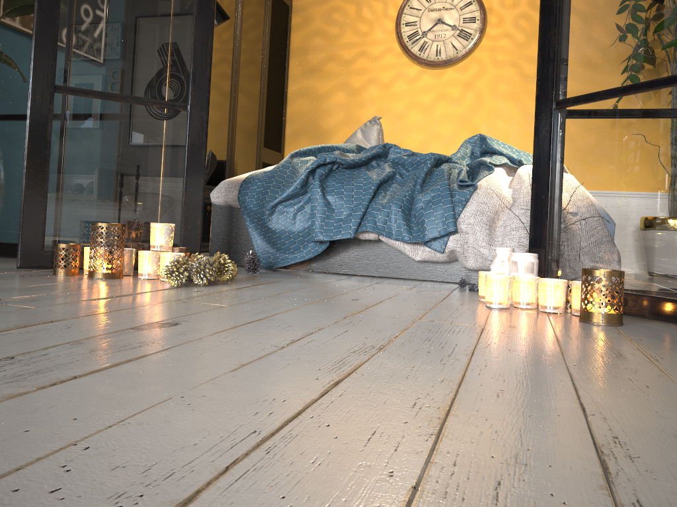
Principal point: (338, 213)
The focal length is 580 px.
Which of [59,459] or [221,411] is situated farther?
[221,411]

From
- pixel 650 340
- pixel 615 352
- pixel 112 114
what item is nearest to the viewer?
pixel 615 352

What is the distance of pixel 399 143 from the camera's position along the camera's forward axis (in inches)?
190

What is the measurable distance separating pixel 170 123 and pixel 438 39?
9.97 feet

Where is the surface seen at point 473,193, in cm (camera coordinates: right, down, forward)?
(56, -8, 244)

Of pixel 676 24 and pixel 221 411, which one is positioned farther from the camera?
pixel 676 24

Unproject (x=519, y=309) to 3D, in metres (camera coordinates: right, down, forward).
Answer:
(0.54, 0.29, 1.74)

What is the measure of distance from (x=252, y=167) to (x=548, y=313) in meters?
3.20

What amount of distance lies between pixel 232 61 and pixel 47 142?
2.25 metres

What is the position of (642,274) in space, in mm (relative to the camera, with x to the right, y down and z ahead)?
(843, 171, 1623)

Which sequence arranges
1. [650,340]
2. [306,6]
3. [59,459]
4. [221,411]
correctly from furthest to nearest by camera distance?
[306,6] > [650,340] > [221,411] > [59,459]

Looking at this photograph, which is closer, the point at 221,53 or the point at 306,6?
the point at 221,53

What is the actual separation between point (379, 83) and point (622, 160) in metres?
3.38

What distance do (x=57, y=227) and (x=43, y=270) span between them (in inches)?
6.7

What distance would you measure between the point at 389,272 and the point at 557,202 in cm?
92

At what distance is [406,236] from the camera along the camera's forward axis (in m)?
2.45

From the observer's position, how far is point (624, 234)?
1.68 meters

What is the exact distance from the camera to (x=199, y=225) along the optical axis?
7.67 feet

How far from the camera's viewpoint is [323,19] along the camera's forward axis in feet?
16.7

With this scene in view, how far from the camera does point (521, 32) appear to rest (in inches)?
180

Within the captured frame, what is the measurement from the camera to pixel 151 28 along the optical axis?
2257mm

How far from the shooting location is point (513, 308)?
176 cm

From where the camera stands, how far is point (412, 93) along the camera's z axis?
4818 mm
